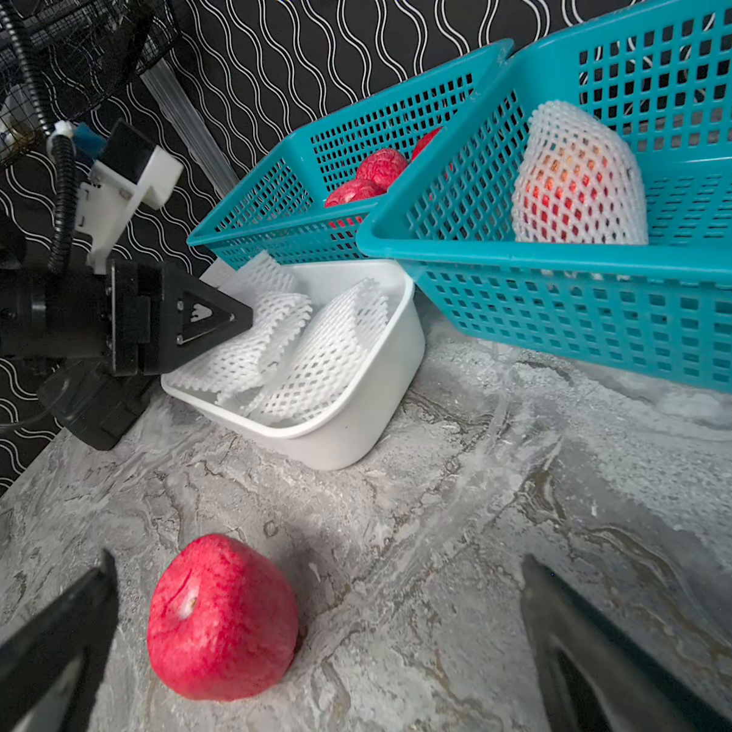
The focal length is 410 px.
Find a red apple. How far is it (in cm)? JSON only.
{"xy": [224, 616], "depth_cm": 19.4}
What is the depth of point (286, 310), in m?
0.323
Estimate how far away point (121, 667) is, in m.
0.283
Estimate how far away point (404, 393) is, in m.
0.306
